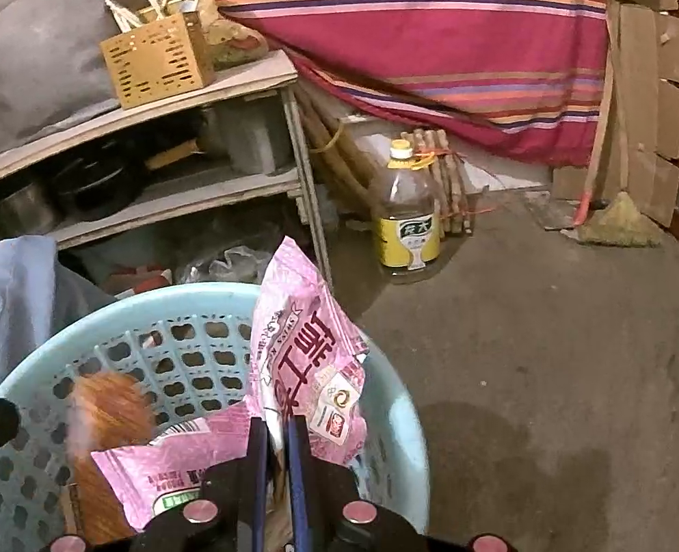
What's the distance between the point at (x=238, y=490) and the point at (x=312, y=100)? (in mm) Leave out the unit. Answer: 977
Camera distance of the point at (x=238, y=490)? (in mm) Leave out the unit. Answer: 80
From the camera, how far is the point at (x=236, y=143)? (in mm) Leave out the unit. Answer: 730
